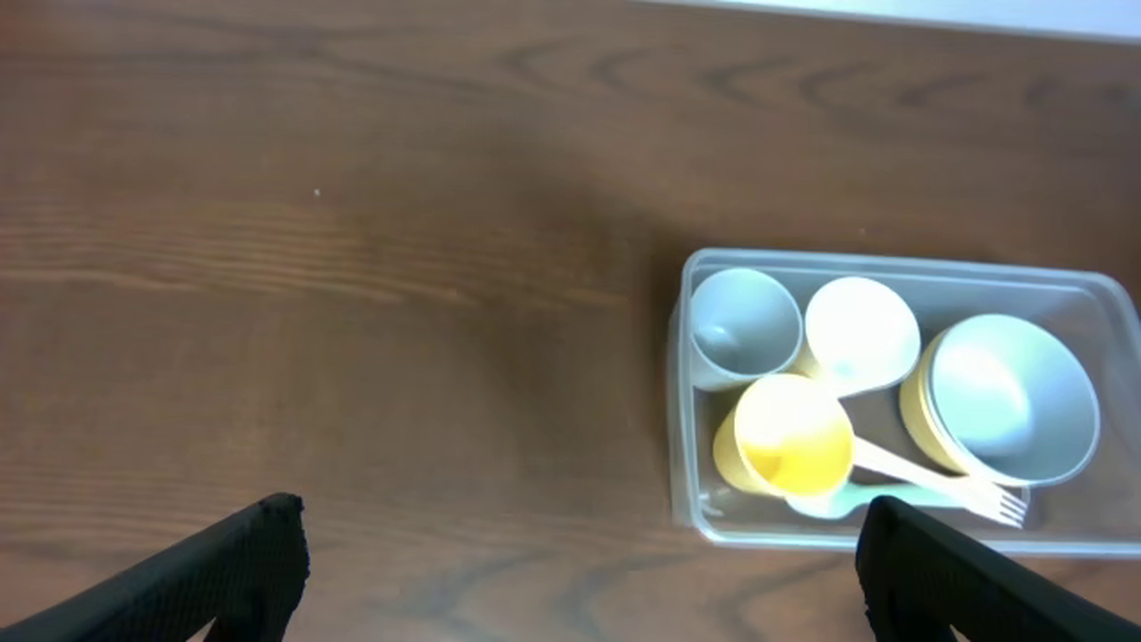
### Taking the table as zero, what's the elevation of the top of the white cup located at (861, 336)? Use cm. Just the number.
9.2

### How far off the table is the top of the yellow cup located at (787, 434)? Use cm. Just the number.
9.0

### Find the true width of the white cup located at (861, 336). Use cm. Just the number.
7.4

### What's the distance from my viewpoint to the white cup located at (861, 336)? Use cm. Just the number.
38.2

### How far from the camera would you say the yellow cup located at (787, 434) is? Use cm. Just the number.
38.8

